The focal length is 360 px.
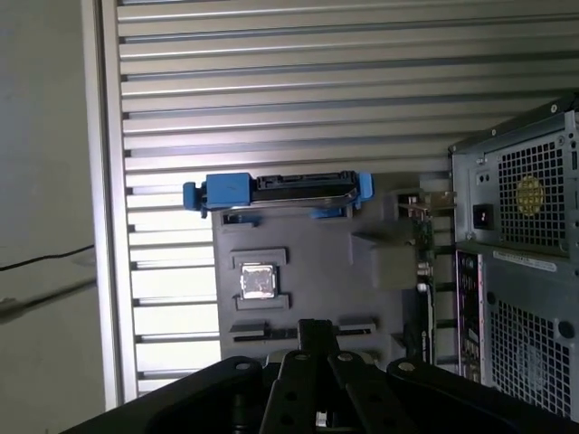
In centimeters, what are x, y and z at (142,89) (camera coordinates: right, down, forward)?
(-15.6, -13.9, 37.5)

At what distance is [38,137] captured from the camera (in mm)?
1198

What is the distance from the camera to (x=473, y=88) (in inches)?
14.59

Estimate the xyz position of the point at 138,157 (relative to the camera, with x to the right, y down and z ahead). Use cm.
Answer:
(-16.0, -6.7, 37.6)

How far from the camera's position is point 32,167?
120.0cm

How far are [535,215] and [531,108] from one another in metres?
0.169

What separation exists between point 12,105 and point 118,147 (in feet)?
3.813

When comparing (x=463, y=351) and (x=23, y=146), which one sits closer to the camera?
(x=463, y=351)

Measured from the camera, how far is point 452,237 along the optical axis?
37.5cm

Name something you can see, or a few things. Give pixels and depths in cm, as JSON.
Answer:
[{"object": "holder", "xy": [317, 272], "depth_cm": 37.0}]

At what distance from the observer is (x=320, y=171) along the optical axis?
0.375 metres

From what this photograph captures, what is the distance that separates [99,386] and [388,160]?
1.262m

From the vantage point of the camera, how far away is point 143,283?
0.379 meters

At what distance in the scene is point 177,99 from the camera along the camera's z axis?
375 millimetres

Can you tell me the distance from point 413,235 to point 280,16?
26.4cm

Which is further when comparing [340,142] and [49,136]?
[49,136]

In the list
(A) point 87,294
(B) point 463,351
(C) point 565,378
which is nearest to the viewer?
(C) point 565,378

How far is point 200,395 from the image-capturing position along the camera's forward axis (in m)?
0.092
